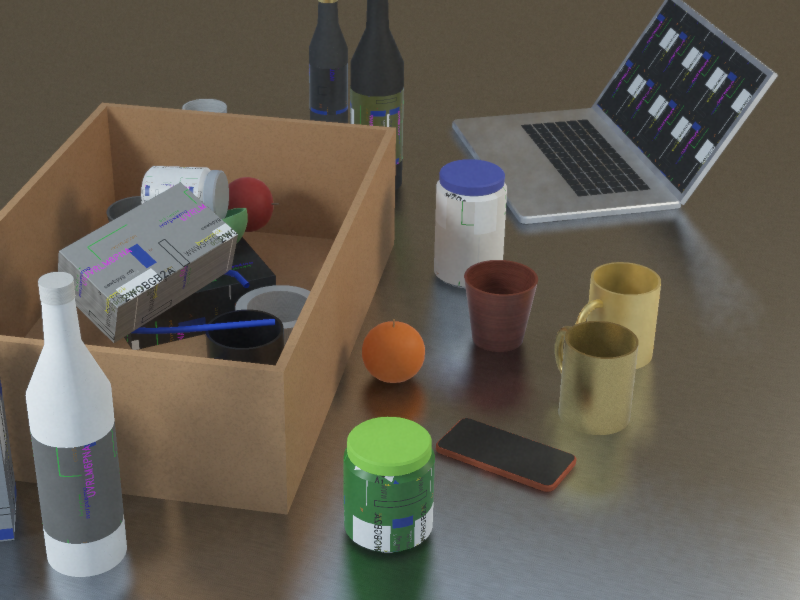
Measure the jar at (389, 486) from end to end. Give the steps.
True size ≈ 13.0 cm
Edges: (389, 417), (389, 552)
Size in the image = 552 - 417 = 135 px
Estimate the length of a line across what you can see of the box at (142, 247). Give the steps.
True size ≈ 11.1 cm
Edges: (122, 215), (177, 302)
Size in the image = √((177 - 122)² + (302 - 215)²) = 103 px
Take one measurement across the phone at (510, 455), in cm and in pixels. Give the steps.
True size ≈ 14.0 cm
Edges: (446, 433), (565, 475)
Size in the image = √((565 - 446)² + (475 - 433)²) = 126 px
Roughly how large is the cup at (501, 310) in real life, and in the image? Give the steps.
True size ≈ 11.2 cm
Edges: (501, 260), (501, 351)
Size in the image = 351 - 260 = 91 px
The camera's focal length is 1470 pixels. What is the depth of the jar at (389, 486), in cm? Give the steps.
Distance from the camera = focal length · true size / size in the image = 1470 · 13.0 / 135 = 141.6 cm
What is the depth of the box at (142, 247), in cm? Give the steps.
Distance from the camera = focal length · true size / size in the image = 1470 · 11.1 / 103 = 158.4 cm
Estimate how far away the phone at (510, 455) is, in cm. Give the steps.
Distance from the camera = focal length · true size / size in the image = 1470 · 14.0 / 126 = 163.3 cm
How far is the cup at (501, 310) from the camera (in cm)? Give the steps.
Distance from the camera = focal length · true size / size in the image = 1470 · 11.2 / 91 = 180.9 cm
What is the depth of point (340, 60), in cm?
223.6
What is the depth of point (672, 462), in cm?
156.5
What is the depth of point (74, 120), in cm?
234.0
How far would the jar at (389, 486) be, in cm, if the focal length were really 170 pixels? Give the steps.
Distance from the camera = focal length · true size / size in the image = 170 · 13.0 / 135 = 16.4 cm
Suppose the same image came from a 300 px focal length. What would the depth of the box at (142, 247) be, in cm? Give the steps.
Distance from the camera = focal length · true size / size in the image = 300 · 11.1 / 103 = 32.3 cm
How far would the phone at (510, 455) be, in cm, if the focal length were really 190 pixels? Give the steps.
Distance from the camera = focal length · true size / size in the image = 190 · 14.0 / 126 = 21.1 cm
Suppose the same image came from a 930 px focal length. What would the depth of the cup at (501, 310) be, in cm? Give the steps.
Distance from the camera = focal length · true size / size in the image = 930 · 11.2 / 91 = 114.5 cm
